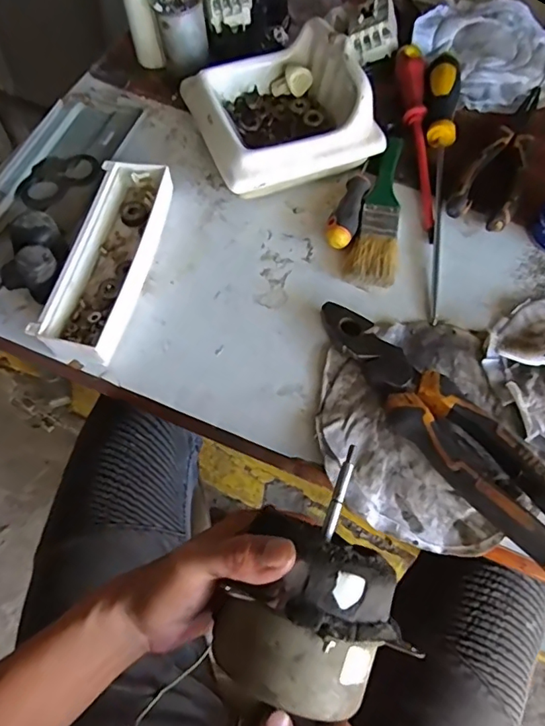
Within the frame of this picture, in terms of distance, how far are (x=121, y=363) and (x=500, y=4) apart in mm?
564

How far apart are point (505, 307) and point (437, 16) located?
0.359 m

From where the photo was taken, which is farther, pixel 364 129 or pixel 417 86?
pixel 417 86

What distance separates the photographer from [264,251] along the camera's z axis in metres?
0.442

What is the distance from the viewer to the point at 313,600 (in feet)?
0.893

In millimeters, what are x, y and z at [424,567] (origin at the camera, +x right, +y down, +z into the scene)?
(150, 203, 495)

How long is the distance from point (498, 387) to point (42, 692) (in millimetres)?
366

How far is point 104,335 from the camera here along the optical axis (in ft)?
1.243

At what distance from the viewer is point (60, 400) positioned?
1172 millimetres

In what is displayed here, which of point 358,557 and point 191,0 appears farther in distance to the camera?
point 191,0

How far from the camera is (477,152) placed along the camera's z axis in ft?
1.509

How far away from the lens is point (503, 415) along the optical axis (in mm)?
361

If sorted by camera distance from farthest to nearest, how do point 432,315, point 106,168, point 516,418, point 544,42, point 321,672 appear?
1. point 544,42
2. point 106,168
3. point 432,315
4. point 516,418
5. point 321,672

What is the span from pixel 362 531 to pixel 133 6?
945mm

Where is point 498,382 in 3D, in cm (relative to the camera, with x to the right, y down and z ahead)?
(16.6, 1.4, 36.7)

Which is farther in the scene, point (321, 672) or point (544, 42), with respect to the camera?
point (544, 42)

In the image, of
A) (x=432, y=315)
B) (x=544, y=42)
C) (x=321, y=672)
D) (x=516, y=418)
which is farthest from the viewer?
(x=544, y=42)

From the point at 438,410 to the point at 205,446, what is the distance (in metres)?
0.839

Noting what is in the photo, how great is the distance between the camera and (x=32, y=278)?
0.391 metres

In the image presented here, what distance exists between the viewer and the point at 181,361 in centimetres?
39.2

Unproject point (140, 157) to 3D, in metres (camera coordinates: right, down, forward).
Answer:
(-0.129, -0.202, 0.490)

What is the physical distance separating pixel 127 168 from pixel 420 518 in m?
0.386

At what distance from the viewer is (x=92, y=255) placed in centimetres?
42.8
